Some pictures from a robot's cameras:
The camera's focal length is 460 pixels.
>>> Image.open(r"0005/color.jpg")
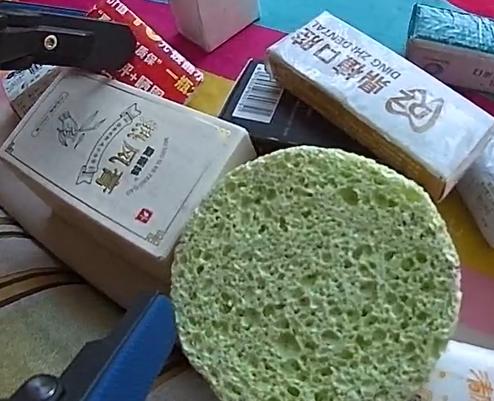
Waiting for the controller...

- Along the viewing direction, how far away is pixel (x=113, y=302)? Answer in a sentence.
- It's roughly 191 mm from the lens.
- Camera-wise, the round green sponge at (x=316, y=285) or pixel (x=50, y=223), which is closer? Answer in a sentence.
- The round green sponge at (x=316, y=285) is closest.
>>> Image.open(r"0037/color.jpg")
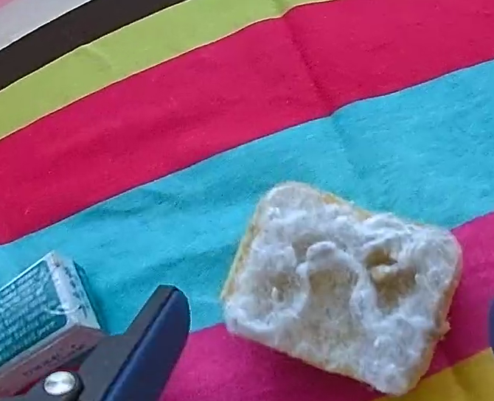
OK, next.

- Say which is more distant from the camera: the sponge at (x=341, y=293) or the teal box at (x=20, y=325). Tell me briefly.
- The teal box.
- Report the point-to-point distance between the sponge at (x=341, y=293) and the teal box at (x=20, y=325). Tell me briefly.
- Looks like 113 mm.
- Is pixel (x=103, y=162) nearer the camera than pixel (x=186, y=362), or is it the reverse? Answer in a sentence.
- Pixel (x=186, y=362) is nearer the lens.
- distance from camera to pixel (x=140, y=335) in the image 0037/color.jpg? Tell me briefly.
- Around 96 mm.
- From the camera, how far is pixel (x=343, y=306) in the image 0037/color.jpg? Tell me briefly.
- Around 118 mm.
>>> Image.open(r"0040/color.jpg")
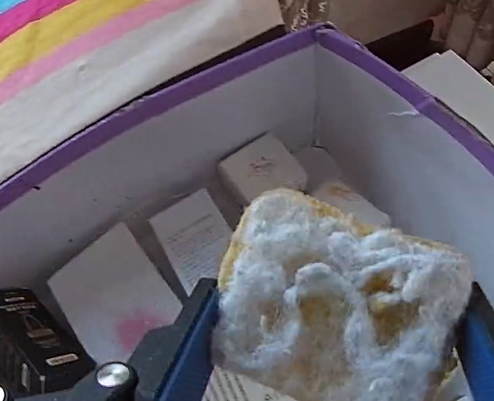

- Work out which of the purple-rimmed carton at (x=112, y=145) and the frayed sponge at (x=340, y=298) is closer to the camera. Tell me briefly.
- The frayed sponge, by the look of it.
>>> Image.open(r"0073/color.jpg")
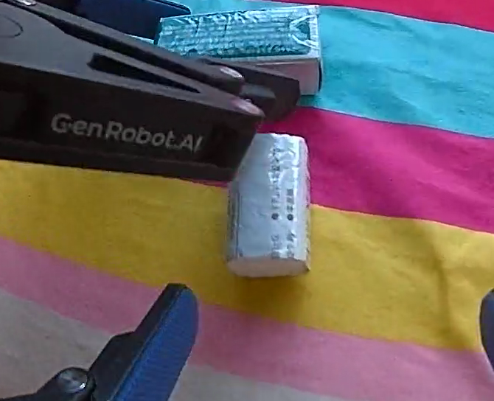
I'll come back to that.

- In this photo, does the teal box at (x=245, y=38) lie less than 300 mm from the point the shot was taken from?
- Yep
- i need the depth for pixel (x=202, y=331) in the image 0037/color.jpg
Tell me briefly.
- About 156 mm.
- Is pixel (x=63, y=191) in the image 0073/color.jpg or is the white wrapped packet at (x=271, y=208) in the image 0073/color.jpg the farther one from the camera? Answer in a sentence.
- I think pixel (x=63, y=191) in the image 0073/color.jpg.
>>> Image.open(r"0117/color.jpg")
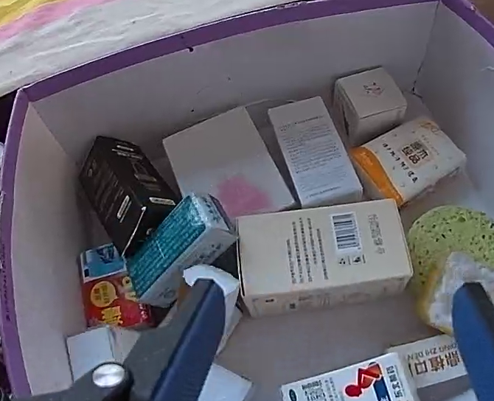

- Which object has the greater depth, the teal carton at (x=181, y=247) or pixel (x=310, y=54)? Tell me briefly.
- Pixel (x=310, y=54), I'd say.
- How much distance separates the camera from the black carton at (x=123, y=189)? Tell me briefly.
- Roughly 275 mm.
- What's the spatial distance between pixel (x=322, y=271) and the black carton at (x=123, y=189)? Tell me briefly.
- Around 130 mm, point to point.
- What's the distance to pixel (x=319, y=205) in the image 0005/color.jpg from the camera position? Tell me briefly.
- Looks like 121 mm.
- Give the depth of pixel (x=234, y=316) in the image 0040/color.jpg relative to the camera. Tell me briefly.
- Somewhere near 105 mm.
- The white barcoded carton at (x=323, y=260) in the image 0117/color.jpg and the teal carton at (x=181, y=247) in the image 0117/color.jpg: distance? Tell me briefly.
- Straight line: 79 mm.
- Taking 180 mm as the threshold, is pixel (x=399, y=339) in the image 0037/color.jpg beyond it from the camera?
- Nope
